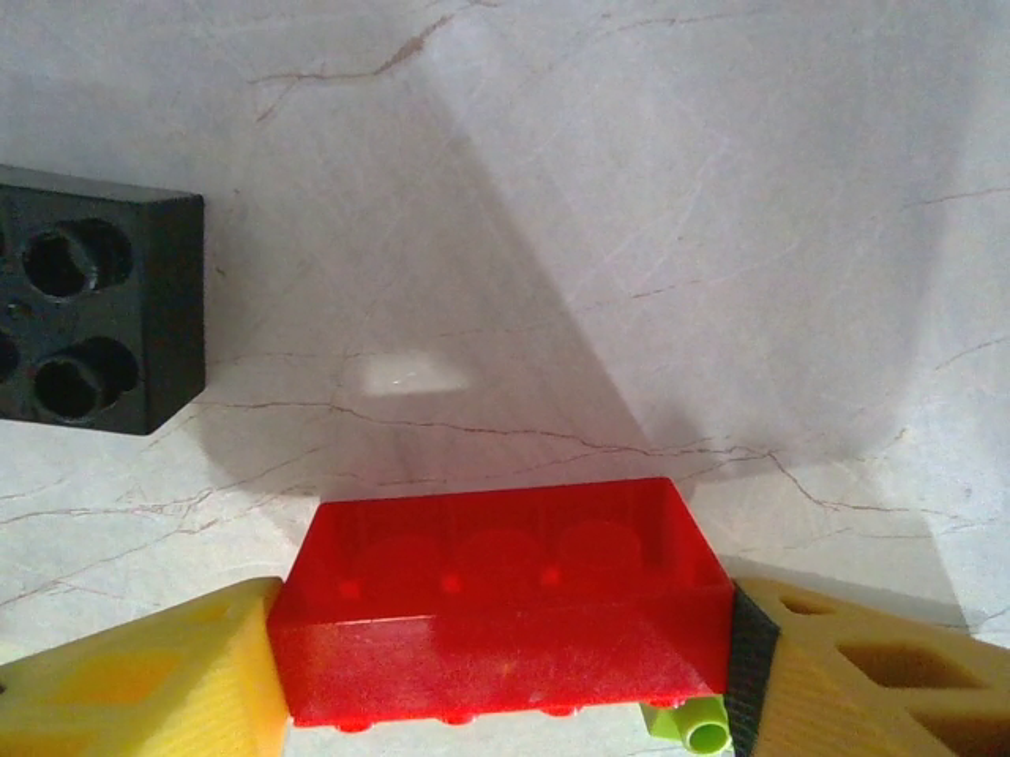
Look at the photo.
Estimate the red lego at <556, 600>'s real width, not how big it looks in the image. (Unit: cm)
3.5 centimetres
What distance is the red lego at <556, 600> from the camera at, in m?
0.085 metres
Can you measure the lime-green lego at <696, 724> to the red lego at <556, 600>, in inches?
2.0 inches
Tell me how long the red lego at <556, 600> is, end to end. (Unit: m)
0.063 metres
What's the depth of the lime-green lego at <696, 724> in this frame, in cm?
11.3 centimetres
